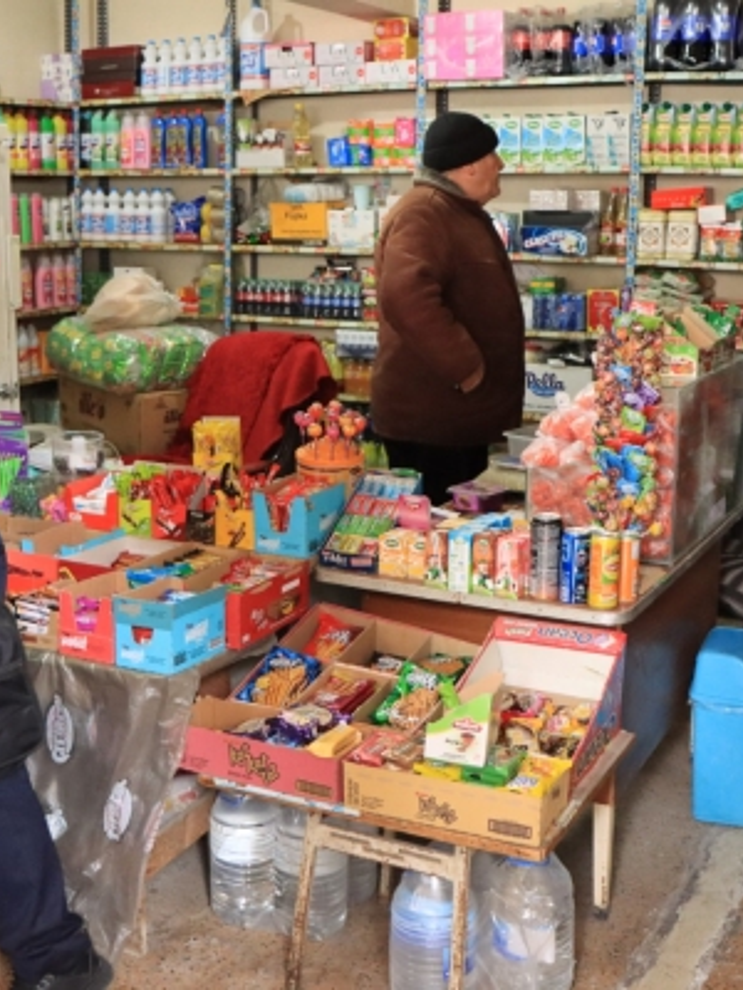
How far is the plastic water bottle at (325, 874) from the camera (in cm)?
341.0
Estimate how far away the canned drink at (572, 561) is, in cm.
337.7
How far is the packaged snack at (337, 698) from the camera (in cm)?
335.9
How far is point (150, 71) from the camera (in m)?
7.617
